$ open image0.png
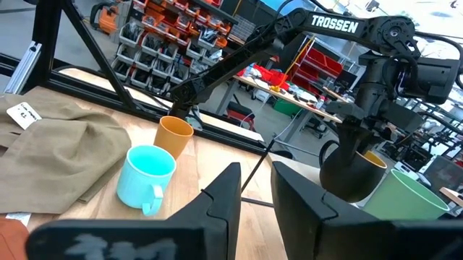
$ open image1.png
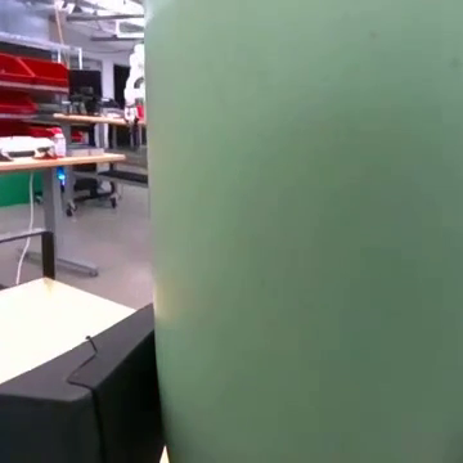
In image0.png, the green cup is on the right.
